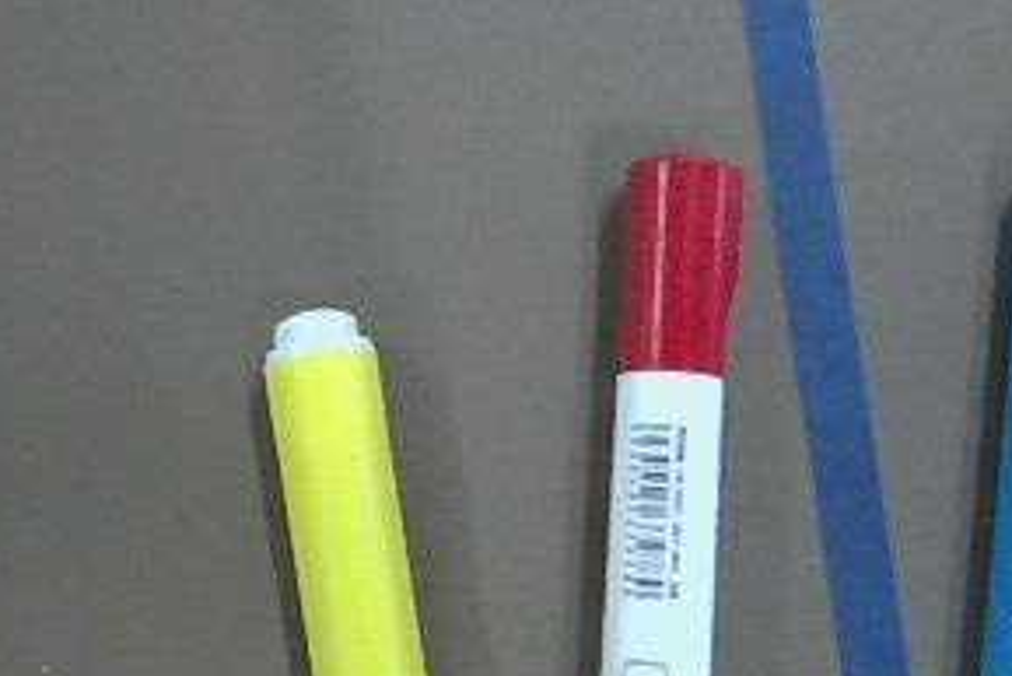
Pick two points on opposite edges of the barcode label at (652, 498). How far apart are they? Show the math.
Actual size ≈ 2.4 cm
Opposite edges: (646, 598), (657, 427)
Size in the image = √((657 − 646)² + (598 − 427)²) = 171 px
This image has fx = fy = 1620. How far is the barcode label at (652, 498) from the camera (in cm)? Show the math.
Depth = focal length × actual size / size in the image = 1620 × 2.4 / 171 = 22.7 cm
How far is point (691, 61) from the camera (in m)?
0.25
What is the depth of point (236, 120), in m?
0.24
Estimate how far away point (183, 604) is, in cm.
23.5
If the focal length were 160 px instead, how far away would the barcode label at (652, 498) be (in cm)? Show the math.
Depth = focal length × actual size / size in the image = 160 × 2.4 / 171 = 2.2 cm
